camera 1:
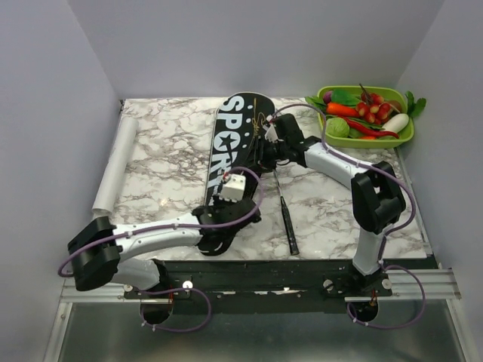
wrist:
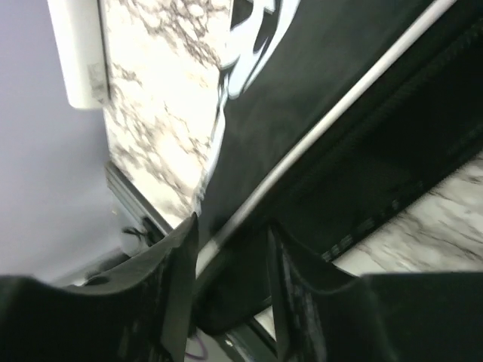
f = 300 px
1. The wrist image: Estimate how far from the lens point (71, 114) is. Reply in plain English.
It's 23.0 inches away.
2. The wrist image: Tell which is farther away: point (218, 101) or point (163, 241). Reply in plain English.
Point (218, 101), I'd say.
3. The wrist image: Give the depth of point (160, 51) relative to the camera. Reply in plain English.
Close to 14.2 inches.
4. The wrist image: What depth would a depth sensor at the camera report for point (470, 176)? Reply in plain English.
I'd say 6.3 inches.
